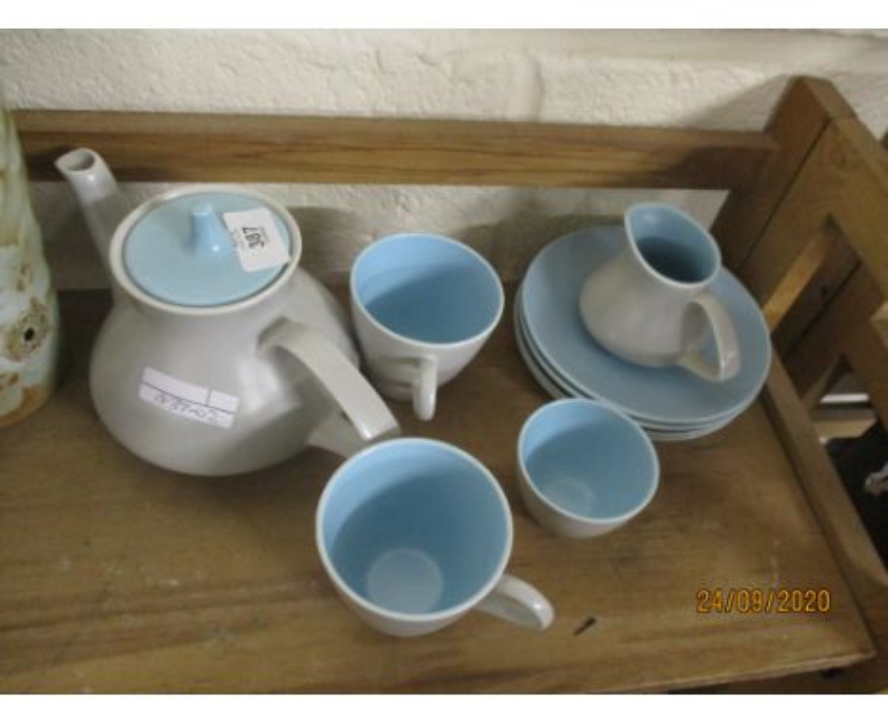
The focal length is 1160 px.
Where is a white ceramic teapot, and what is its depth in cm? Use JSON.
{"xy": [217, 331], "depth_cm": 55.8}
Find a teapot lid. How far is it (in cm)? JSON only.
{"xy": [207, 247], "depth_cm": 55.7}
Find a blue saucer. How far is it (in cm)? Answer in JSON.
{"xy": [621, 374], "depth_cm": 67.7}
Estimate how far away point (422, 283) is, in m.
0.677
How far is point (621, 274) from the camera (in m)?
0.656
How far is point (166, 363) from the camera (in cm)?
57.0
